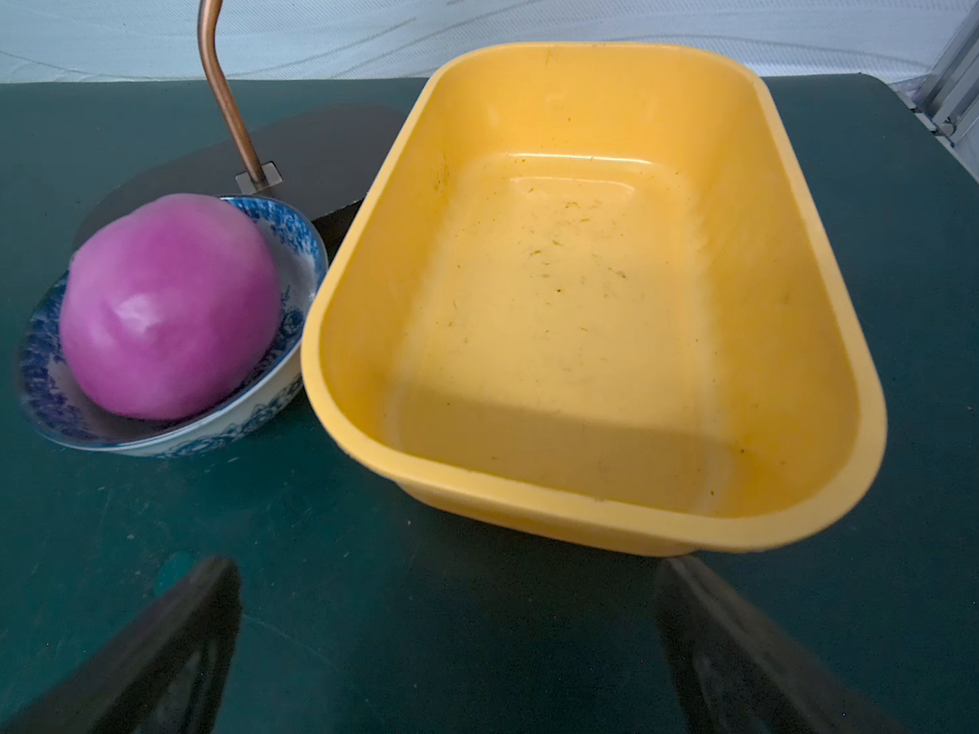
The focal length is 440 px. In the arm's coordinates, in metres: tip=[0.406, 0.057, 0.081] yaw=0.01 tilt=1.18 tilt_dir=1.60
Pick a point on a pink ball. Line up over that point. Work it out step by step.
Pink ball: pixel (169, 317)
Where the gripper would land: (452, 641)
Offset right in the image ≈ -0.094 m
Offset up in the image ≈ 0.080 m
Image right, in the arm's axes = (cos(yaw), sin(yaw)) = (cos(0.01), sin(0.01)) = (1.000, 0.010)
Image up, in the arm's axes = (-sin(yaw), cos(yaw)) = (-0.010, 1.000)
Move = offset right × image right + offset up × image up = -0.094 × (1.000, 0.010) + 0.080 × (-0.010, 1.000) = (-0.095, 0.079) m
Goal = tip + move = (0.406, 0.057) + (-0.095, 0.079) = (0.311, 0.136) m
Distance to move = √((-0.095)² + 0.079²) = 0.124 m
Already lined up (within 0.02 m)? 0.124 ≥ 0.02, so no
